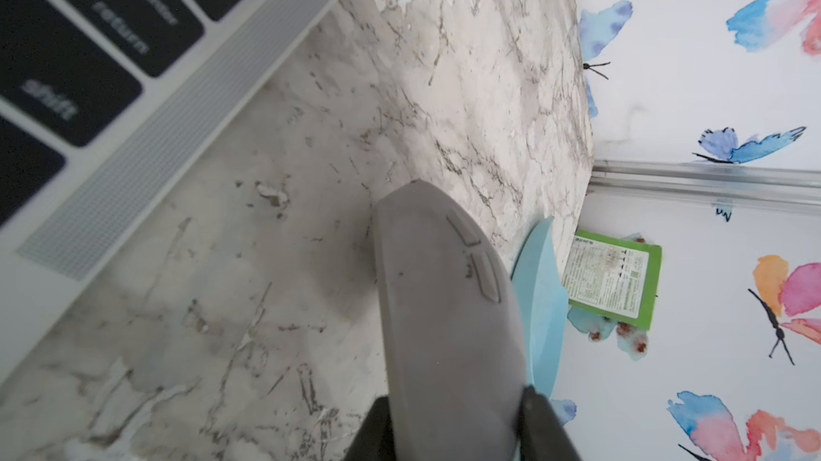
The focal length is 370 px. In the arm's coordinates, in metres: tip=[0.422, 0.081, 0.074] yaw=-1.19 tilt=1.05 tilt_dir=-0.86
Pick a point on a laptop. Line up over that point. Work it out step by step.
Laptop: at (116, 6)
Where the gripper would land: (302, 348)
Offset right in the picture ≈ -0.042 m
Offset up in the picture ≈ 0.090 m
Picture right, in the arm's axes = (cos(yaw), sin(yaw)) = (cos(-1.19), sin(-1.19)) = (0.372, -0.928)
Picture up, in the arm's axes = (-sin(yaw), cos(yaw)) = (0.928, 0.372)
Move = offset right × picture right + offset up × picture up = -0.042 × (0.372, -0.928) + 0.090 × (0.928, 0.372) = (0.068, 0.072) m
Target = tip + move = (0.422, 0.081) + (0.068, 0.072) = (0.490, 0.153) m
Distance to move = √(0.068² + 0.072²) = 0.099 m
Lined up already (within 0.02 m)? 0.099 ≥ 0.02, so no
